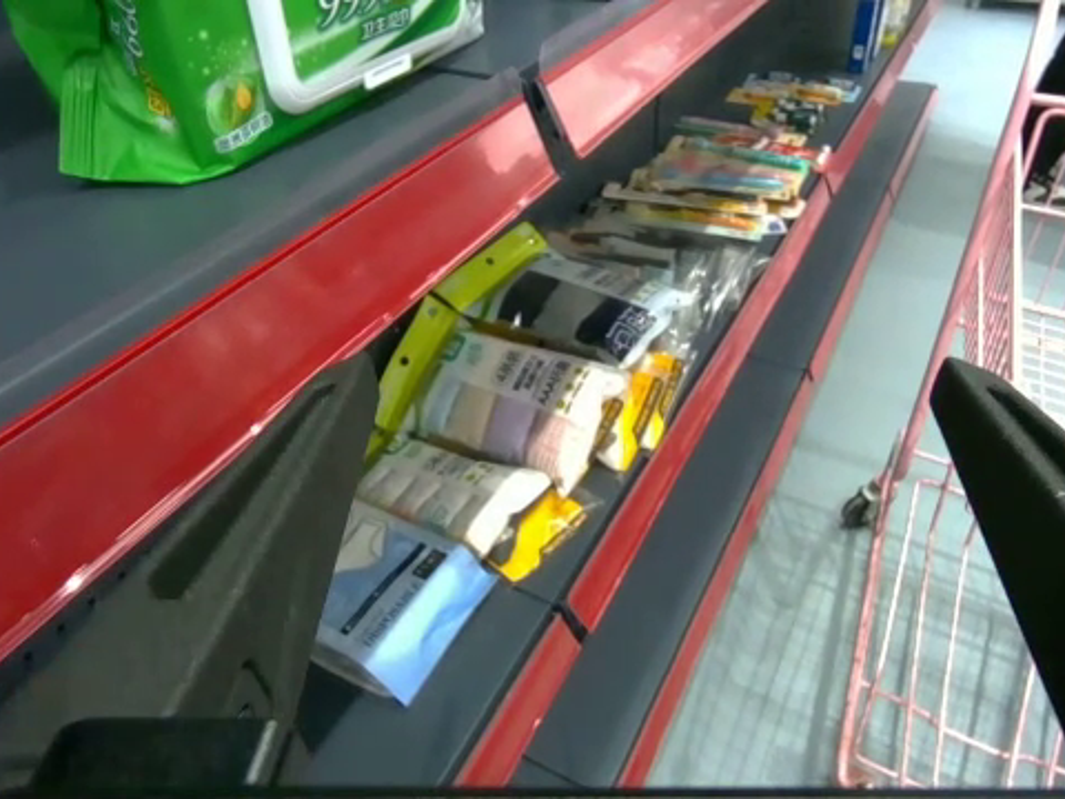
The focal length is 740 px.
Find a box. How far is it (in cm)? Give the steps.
Position in the image: (411, 584)
Edges: (361, 687), (428, 532)
Size in pixels = √((428 - 361)² + (687 - 532)²) = 169 px
Actual size ≈ 12.7 cm
Depth = focal length · actual size / size in pixels = 740 · 12.7 / 169 = 55.6 cm
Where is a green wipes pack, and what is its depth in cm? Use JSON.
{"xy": [194, 81], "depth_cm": 23.7}
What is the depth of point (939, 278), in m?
1.767
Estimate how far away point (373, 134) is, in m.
0.289
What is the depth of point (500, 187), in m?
0.307
